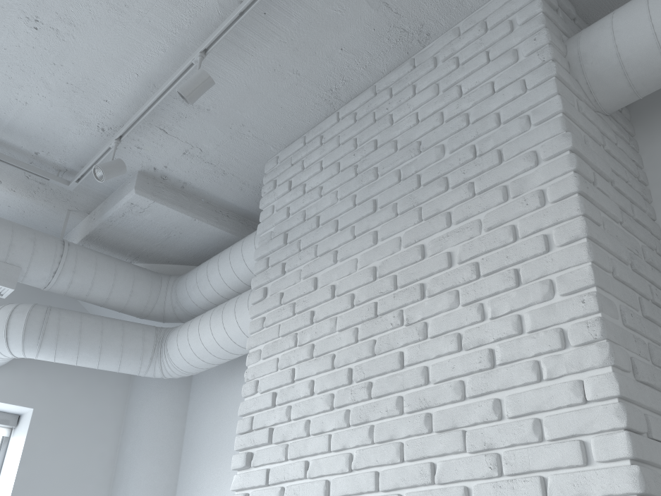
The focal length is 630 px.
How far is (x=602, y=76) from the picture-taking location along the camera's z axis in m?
2.08

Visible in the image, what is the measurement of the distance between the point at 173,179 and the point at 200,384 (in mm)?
1491

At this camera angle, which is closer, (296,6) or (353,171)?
(296,6)

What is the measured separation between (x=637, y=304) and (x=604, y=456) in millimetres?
521

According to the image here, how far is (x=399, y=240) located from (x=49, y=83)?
5.97 feet

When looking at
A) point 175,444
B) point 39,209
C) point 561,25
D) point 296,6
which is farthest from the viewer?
point 175,444

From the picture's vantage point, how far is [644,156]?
92.0 inches

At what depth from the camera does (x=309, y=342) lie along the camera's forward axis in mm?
2536

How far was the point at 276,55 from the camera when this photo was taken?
271 centimetres

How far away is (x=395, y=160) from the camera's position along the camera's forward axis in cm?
250

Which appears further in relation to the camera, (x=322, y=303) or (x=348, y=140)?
(x=348, y=140)

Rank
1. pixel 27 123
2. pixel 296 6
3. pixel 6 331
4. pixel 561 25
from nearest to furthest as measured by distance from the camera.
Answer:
pixel 561 25 → pixel 296 6 → pixel 27 123 → pixel 6 331

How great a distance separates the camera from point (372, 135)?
2.69m

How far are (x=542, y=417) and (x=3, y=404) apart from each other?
11.2 ft

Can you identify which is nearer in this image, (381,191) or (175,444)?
(381,191)

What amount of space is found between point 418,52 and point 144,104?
1.33 meters

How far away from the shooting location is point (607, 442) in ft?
4.88

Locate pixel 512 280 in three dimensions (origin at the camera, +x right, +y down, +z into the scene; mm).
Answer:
(544, 97, 1861)

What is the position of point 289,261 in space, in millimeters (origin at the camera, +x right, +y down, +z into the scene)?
(-185, 61, 2833)

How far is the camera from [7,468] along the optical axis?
390cm

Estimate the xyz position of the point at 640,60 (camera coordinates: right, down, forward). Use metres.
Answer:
(1.00, -0.61, 2.00)

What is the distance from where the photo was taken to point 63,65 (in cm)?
281

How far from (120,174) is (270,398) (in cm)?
135
